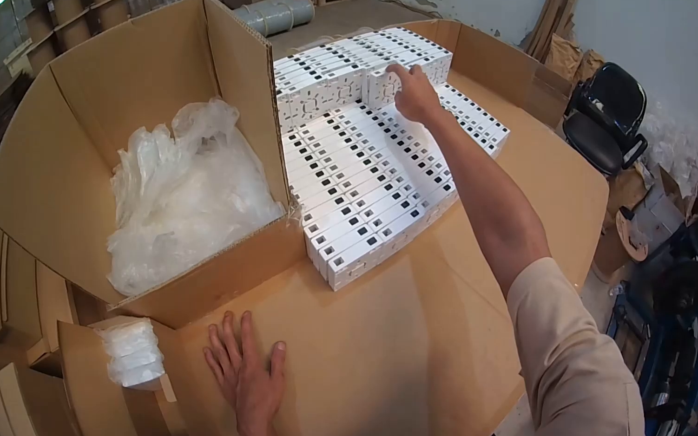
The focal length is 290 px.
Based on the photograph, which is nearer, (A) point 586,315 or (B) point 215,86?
(A) point 586,315

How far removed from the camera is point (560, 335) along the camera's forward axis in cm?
18.1

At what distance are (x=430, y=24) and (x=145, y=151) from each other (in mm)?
871

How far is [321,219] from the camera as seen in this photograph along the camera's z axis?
1.405 ft

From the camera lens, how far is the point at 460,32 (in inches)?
30.28

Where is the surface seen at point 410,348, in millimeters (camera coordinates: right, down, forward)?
(95, 205, 405)

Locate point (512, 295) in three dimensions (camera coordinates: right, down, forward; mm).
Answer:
(163, 82, 245)

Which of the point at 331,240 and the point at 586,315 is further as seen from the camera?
the point at 331,240

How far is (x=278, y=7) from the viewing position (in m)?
2.405

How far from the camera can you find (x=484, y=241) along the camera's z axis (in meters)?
0.315

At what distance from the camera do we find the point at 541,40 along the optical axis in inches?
86.96

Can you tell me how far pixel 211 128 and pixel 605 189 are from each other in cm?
102.9

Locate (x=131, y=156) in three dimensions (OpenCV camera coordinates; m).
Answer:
(-0.355, -0.089, 0.357)

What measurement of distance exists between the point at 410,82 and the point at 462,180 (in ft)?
0.694

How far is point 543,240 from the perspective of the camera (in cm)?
25.7

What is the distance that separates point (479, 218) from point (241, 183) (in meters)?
0.372

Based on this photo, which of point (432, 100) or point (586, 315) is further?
point (432, 100)

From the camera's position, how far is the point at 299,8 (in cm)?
249.4

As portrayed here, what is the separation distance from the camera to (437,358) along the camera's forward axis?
1.306 ft

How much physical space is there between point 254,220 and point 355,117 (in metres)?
0.295

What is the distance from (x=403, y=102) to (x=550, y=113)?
1.403 meters
